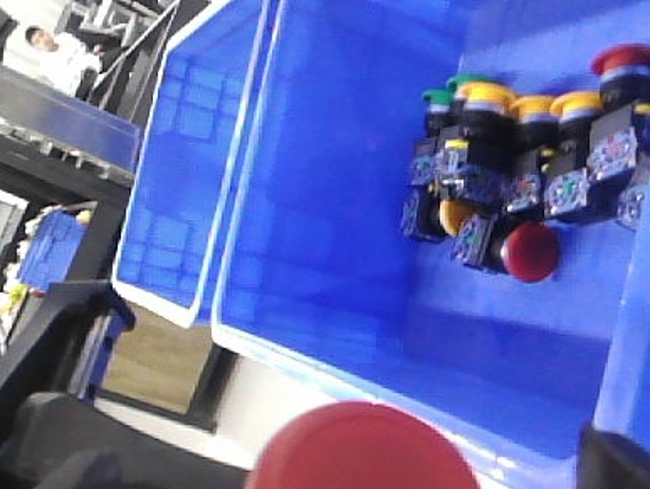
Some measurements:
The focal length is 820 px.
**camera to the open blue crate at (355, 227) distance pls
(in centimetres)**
It's roughly 65.7cm from the lens.

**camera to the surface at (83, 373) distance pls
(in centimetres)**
It's roughly 22.4cm from the lens.

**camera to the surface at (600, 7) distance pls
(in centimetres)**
It's roughly 54.8cm from the lens.

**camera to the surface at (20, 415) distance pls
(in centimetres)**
It's roughly 18.4cm from the lens.

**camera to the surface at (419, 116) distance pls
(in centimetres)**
It's roughly 67.8cm from the lens.

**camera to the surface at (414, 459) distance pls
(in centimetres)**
It's roughly 12.7cm from the lens.

